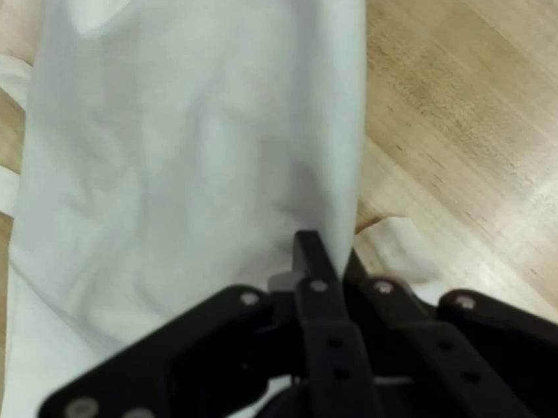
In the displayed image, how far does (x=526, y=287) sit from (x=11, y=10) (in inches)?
12.59

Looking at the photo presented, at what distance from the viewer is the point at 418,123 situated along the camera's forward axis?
258mm

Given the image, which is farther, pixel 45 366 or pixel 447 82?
pixel 45 366

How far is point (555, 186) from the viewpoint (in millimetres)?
257

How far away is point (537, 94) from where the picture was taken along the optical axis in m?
0.25

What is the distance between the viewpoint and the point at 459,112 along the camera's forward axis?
256 millimetres

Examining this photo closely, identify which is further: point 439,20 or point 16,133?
point 16,133

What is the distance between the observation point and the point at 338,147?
161mm

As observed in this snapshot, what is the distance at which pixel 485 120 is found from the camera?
0.26m

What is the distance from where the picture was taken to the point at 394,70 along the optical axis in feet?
0.84

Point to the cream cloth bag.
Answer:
(171, 139)

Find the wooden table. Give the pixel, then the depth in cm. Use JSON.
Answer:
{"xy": [502, 134], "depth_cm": 25.6}

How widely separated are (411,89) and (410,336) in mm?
182

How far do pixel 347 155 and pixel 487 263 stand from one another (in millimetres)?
142

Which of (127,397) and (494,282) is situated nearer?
(127,397)

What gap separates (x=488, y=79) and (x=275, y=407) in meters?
0.22

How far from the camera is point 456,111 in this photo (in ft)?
0.84

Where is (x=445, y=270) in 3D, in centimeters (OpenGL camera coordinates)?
(8.7, -3.3, -26.5)

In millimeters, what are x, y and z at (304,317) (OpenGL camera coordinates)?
(6, -24, -109)
